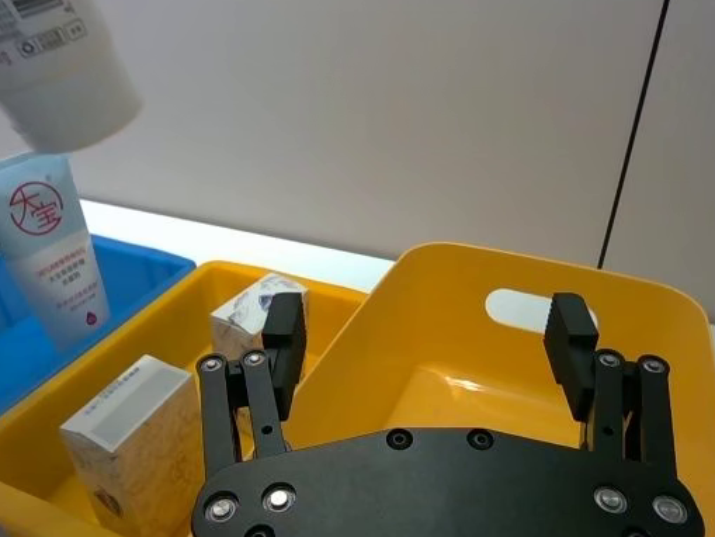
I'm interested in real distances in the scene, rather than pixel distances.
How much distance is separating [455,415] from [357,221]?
24.9 centimetres

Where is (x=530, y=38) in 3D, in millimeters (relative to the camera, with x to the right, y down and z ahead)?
(138, -184, 439)

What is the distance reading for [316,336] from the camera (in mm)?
458

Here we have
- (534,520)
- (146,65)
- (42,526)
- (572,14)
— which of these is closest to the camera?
(534,520)

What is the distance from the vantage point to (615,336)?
357 millimetres

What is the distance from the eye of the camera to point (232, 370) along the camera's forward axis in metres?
0.156

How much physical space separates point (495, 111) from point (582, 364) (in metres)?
0.364

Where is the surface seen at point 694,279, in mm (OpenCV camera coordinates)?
(293, 9, 461)

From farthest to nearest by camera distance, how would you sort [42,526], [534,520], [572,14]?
[572,14], [42,526], [534,520]

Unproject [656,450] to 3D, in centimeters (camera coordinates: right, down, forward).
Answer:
(7.5, 4.6, 13.2)

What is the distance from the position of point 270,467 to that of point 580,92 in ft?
1.379

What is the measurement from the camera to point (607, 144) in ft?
1.466

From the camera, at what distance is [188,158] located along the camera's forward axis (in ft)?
2.139

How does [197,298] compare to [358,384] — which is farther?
[197,298]

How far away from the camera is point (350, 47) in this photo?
1.671 feet

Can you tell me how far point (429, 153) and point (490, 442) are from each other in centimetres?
42.9

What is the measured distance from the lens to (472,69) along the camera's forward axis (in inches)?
18.49

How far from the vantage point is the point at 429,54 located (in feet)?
1.578

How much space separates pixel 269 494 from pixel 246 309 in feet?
0.825

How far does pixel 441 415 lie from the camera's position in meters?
0.419

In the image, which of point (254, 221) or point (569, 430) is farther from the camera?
point (254, 221)

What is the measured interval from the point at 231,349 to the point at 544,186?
12.00 inches

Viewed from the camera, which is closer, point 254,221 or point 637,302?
point 637,302
